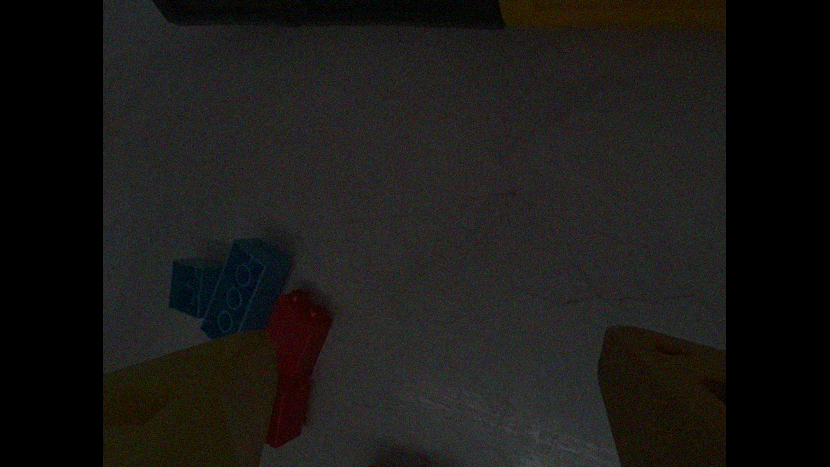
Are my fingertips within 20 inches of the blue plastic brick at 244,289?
Yes.
